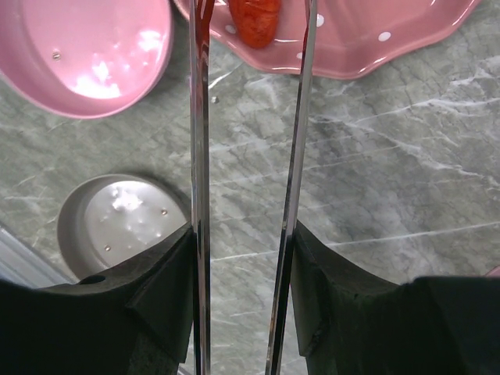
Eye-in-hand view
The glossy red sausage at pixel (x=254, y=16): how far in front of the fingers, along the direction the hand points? 8.8 cm
